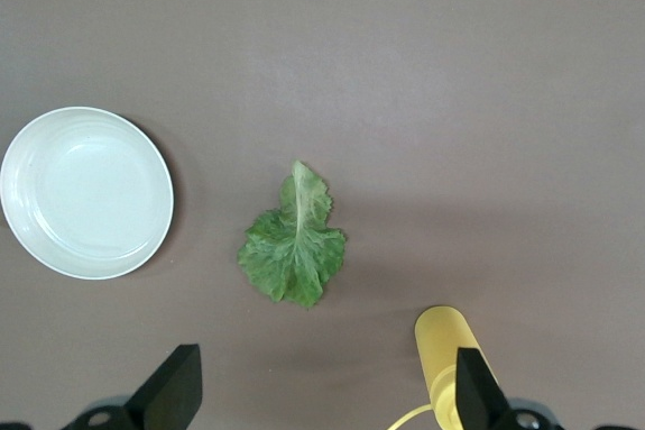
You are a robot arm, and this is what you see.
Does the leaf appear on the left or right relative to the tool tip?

left

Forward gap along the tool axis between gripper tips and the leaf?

13.4 inches

